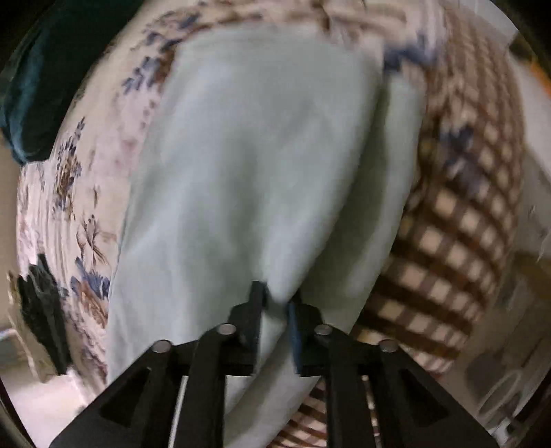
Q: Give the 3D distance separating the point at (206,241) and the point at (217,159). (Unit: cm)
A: Approx. 5.8 cm
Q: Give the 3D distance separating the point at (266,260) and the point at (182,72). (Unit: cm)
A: Approx. 21.1 cm
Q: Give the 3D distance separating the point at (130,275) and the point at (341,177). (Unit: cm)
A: Approx. 21.3 cm
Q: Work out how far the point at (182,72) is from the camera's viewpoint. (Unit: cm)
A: Approx. 16.0 cm
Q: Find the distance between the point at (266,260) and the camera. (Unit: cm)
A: Approx. 13.1 cm
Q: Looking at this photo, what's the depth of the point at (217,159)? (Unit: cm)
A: Approx. 13.9 cm
